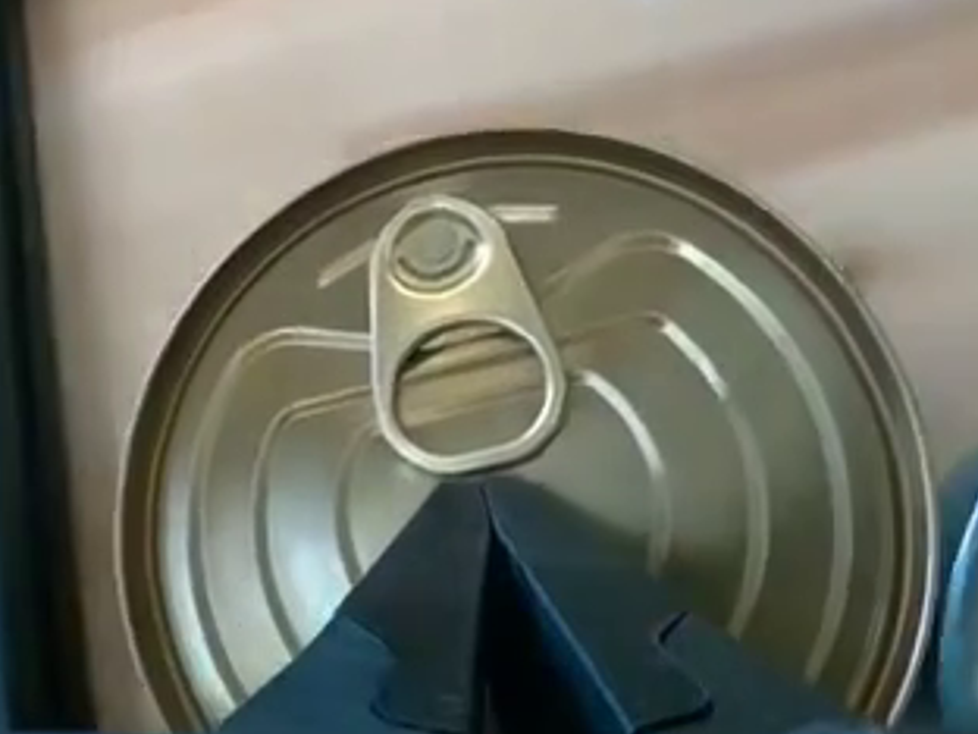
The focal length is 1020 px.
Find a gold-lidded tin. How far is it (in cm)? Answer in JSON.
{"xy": [738, 440], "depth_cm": 9.1}
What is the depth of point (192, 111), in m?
0.143
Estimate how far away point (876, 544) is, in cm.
8.7
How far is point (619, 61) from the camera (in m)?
0.130
